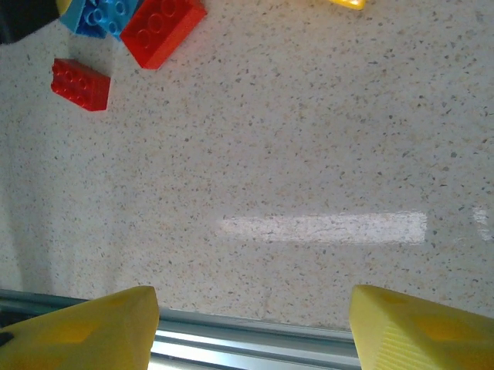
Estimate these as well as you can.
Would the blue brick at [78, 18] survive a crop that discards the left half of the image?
no
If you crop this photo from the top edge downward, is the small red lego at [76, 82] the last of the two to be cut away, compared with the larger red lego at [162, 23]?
yes
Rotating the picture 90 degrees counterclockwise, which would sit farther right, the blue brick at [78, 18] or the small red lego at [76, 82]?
the small red lego
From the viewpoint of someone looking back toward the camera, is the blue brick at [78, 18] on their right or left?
right
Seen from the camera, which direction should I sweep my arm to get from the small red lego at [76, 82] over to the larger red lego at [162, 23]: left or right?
right
